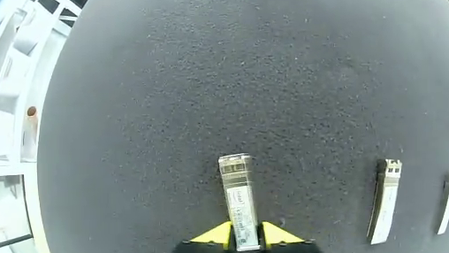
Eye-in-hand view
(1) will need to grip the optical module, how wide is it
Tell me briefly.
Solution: About 1.5 cm.
